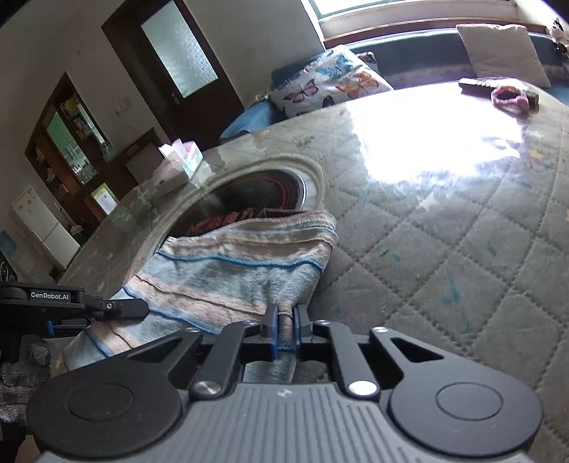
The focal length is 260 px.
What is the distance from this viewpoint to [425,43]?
44.28 inches

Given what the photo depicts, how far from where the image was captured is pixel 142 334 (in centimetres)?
18.7

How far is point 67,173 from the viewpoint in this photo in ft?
10.310

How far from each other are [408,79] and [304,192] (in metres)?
1.639

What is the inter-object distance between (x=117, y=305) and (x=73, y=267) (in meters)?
0.556

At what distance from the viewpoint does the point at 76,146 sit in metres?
3.235

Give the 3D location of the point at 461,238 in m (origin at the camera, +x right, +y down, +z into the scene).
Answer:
(0.132, -0.006, 0.165)

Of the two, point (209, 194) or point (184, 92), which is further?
point (184, 92)

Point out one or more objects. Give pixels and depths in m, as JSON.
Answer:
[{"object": "remote", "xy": [478, 84], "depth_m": 0.308}]

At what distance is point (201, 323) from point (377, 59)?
5.978ft

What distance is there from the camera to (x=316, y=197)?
28.4 centimetres

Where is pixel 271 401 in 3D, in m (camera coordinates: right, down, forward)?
(-0.003, 0.034, 0.051)

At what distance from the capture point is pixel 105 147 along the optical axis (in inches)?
91.04

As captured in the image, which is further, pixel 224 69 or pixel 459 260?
pixel 224 69

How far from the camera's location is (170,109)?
86.43 inches

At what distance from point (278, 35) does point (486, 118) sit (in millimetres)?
1813

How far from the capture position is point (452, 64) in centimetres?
114.3

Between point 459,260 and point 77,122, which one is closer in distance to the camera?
point 459,260
